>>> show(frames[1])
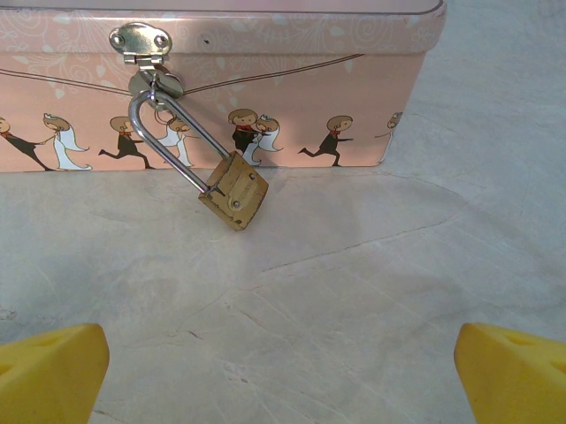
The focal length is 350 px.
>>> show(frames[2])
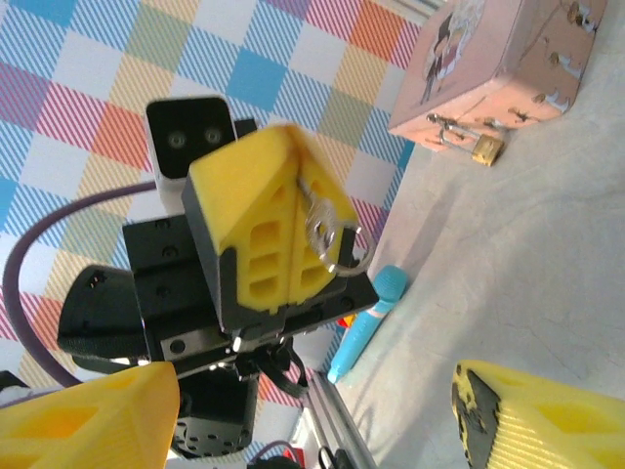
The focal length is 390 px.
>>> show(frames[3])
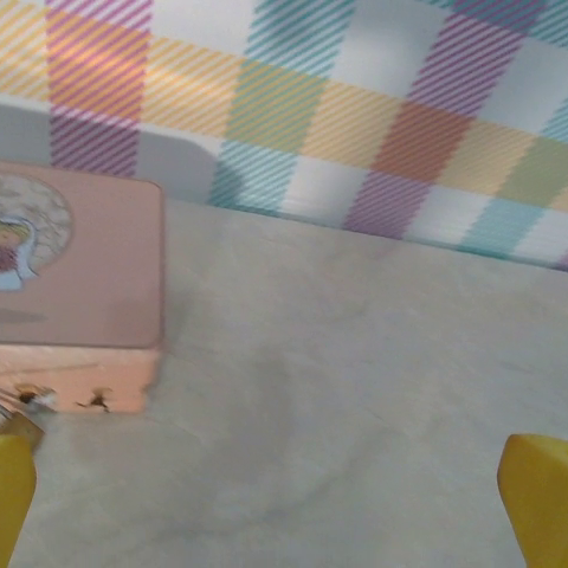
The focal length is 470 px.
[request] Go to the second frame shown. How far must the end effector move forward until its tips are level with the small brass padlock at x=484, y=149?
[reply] About 14.6 inches.
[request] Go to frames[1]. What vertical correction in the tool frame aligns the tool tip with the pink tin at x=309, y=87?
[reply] Looks like 2.2 inches up.
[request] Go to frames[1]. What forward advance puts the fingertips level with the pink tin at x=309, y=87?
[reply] About 3.8 inches, forward only.
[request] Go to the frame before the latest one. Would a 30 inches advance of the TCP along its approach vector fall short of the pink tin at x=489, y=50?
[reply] No.
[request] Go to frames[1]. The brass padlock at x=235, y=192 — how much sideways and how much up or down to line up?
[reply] Jog 0.8 inches to the left and 0.4 inches up.
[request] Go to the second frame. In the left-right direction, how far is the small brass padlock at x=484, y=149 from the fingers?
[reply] Estimate: 7.8 inches to the right.
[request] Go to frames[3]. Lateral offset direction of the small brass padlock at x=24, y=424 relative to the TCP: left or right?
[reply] The small brass padlock at x=24, y=424? left.
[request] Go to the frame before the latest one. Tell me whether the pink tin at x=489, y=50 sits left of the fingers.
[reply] No.
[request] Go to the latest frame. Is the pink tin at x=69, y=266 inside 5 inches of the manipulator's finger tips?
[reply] No.
